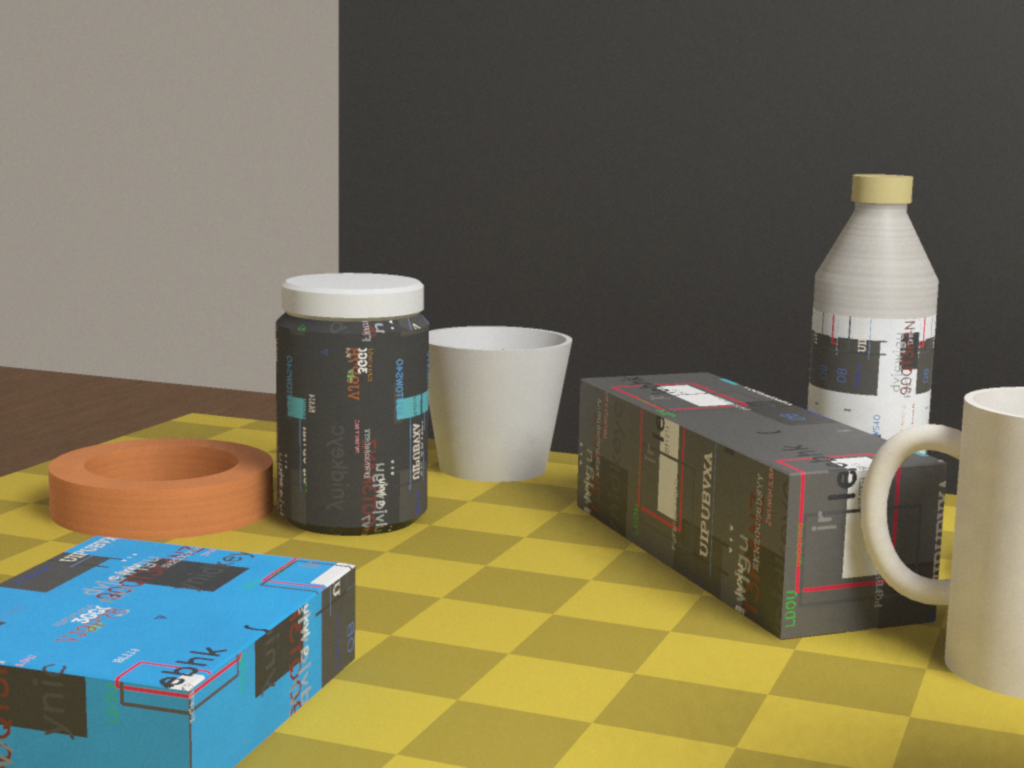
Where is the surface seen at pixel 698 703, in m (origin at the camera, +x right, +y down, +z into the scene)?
(0.066, 0.113, 0.549)

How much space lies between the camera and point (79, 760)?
470 millimetres

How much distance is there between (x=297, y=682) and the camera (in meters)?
0.532

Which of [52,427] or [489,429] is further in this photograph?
[52,427]

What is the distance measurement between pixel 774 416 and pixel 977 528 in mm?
156

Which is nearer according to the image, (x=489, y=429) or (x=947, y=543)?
(x=947, y=543)

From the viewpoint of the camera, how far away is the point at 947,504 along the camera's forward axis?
2.706 feet

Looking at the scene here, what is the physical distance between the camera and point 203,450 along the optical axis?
816 mm

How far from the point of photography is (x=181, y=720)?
0.457 meters

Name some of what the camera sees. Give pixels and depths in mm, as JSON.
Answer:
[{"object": "box", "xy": [755, 500], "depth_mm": 627}, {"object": "cup", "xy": [495, 399], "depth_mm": 836}]

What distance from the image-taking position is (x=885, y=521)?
605mm

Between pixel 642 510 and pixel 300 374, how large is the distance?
0.173m

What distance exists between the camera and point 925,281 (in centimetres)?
78.3

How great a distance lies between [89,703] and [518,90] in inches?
29.62

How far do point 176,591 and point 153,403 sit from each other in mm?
5254

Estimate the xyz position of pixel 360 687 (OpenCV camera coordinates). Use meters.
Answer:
(-0.054, 0.109, 0.557)

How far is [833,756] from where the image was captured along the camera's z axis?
0.507 m

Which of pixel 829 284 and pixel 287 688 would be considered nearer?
pixel 287 688
